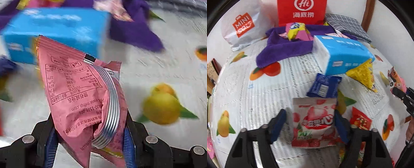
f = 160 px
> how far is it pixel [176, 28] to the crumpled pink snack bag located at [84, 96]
Approximately 0.312 m
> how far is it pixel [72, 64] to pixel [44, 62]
Approximately 0.017 m
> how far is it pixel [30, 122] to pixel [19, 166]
Approximately 0.128 m
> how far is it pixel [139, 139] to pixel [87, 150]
Approximately 0.029 m
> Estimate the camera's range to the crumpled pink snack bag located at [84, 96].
Approximately 0.088 m
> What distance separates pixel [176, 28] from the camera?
Approximately 0.316 m
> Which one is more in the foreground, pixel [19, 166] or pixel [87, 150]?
Pixel [19, 166]
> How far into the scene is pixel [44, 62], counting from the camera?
Approximately 0.095 m
